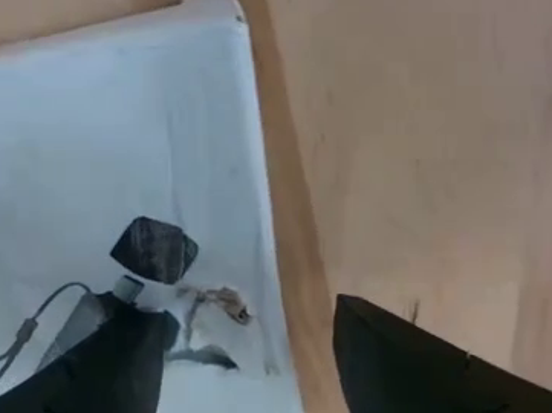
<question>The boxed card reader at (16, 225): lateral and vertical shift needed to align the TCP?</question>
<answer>left by 4.2 cm; up by 2.9 cm</answer>
